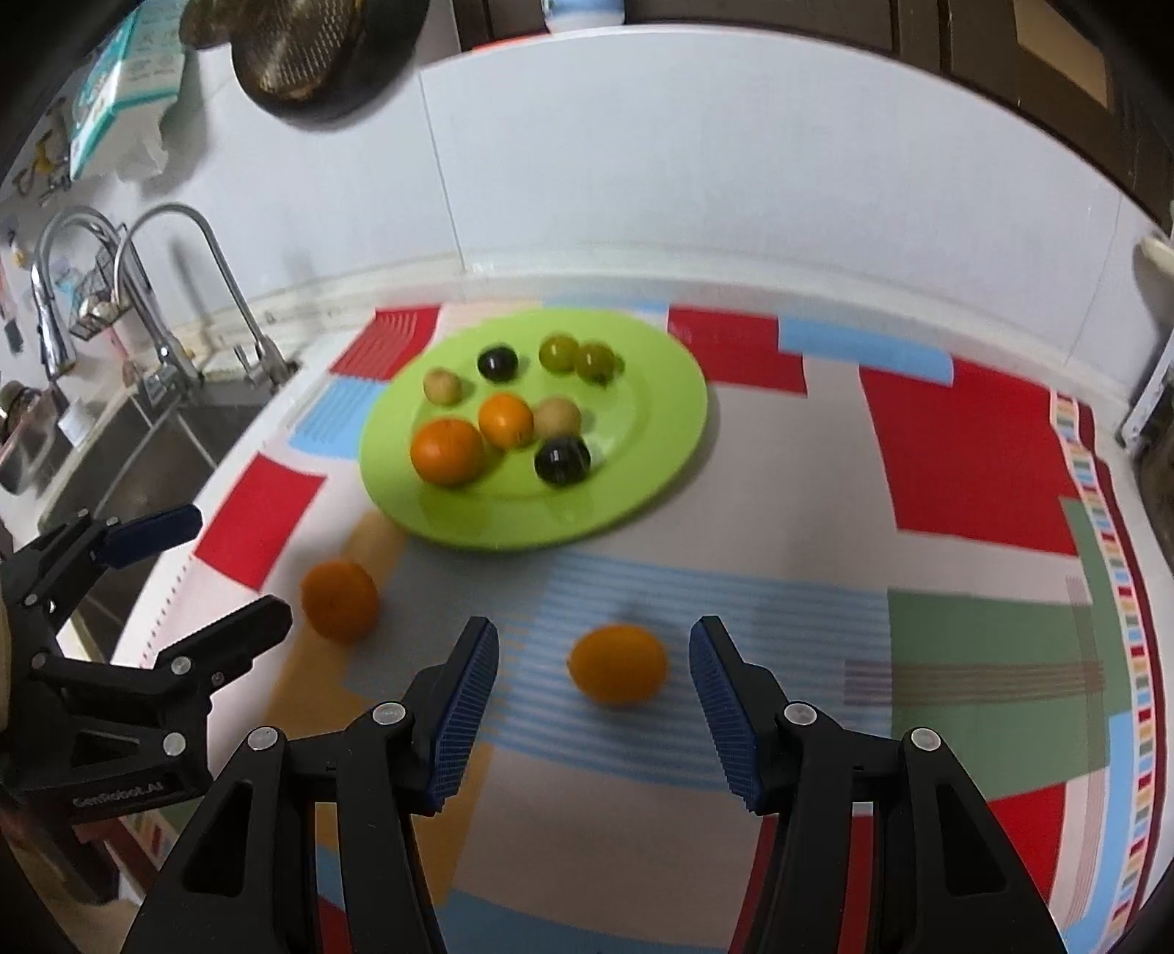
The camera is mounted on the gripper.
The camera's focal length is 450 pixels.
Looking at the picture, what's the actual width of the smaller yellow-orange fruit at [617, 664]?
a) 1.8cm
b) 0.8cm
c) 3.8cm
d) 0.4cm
c) 3.8cm
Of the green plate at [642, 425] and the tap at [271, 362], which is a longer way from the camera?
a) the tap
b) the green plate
a) the tap
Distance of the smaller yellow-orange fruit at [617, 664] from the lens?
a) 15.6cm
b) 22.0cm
a) 15.6cm
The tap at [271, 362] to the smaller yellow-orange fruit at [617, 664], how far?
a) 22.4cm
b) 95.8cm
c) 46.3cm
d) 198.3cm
c) 46.3cm
